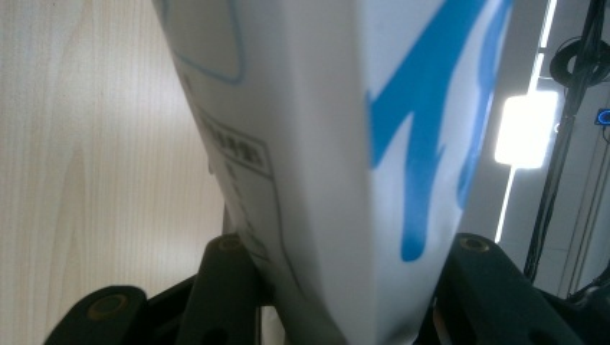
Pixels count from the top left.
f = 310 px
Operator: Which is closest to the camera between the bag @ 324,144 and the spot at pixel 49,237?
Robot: bag @ 324,144
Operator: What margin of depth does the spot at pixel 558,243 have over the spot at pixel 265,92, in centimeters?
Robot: 203.3
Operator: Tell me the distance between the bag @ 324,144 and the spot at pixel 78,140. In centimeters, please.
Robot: 19.0
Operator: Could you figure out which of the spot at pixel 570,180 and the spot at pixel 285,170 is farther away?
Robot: spot at pixel 570,180
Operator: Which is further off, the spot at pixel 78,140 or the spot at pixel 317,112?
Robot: spot at pixel 78,140
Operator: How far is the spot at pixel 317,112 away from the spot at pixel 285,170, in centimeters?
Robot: 1.1
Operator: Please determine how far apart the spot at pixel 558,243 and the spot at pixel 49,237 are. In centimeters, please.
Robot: 268.8
